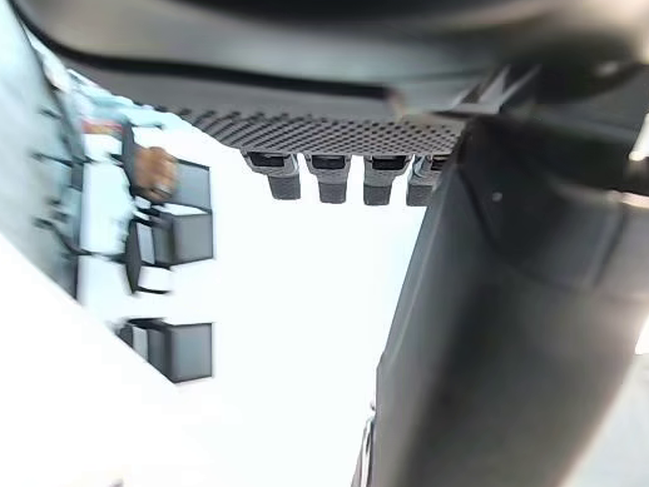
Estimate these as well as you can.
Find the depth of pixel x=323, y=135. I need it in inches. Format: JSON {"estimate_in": 3.0}
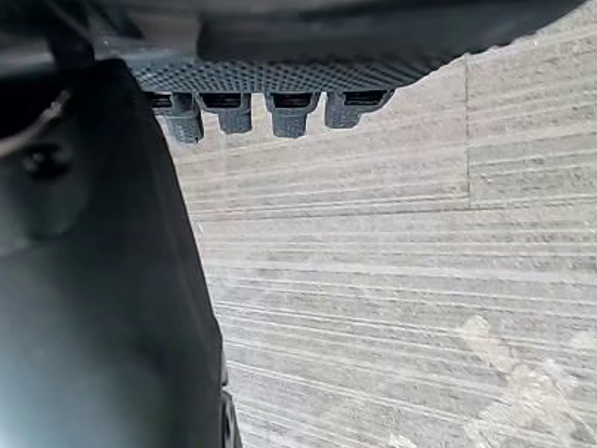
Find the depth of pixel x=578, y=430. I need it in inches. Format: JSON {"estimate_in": 21.4}
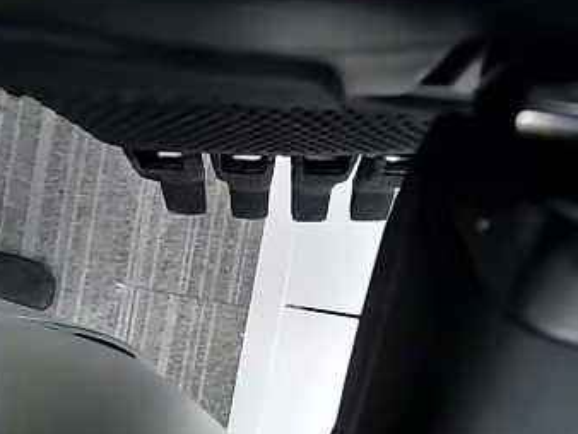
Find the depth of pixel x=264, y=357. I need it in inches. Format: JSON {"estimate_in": 23.1}
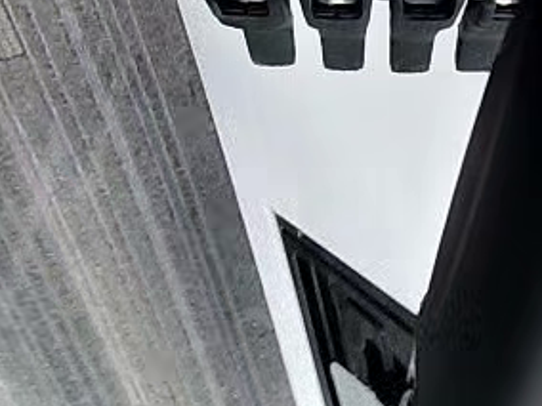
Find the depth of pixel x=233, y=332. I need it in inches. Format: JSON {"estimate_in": 29.5}
